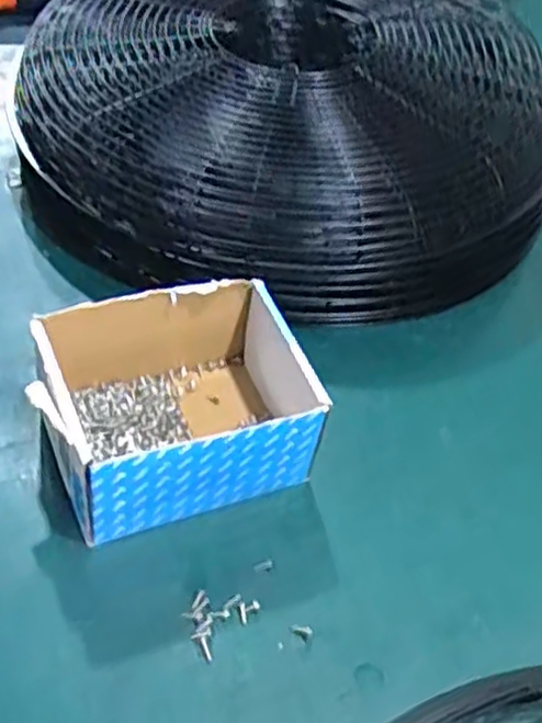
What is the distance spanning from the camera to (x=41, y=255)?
1.823 feet

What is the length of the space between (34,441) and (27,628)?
10.8 centimetres

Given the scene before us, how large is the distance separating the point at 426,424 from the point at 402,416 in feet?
0.05

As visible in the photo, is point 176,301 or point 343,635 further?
point 176,301

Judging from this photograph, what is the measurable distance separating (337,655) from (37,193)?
1.237ft

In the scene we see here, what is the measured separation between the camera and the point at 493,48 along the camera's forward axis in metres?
0.61

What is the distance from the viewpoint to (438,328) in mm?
556

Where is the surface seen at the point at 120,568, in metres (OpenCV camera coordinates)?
(-0.078, 0.107, 0.413)

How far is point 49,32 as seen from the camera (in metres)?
0.60

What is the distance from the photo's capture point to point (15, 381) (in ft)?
1.56

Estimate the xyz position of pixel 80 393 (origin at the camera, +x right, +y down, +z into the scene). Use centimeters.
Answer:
(-11.2, 1.9, 46.7)

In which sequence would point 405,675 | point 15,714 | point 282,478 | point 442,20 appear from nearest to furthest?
point 15,714, point 405,675, point 282,478, point 442,20

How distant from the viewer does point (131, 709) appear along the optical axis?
0.36m

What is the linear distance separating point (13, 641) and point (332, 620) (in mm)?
156

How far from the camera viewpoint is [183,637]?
1.271ft

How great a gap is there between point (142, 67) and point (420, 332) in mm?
285

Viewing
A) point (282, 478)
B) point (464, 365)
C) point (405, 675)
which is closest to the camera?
point (405, 675)

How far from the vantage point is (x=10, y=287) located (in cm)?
53.4

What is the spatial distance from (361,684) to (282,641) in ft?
0.14

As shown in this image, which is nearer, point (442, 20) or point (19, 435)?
point (19, 435)

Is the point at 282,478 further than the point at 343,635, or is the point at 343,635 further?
the point at 282,478

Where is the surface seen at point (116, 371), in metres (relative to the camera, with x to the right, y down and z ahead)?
(-0.091, 0.006, 0.472)

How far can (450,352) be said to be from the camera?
542 millimetres
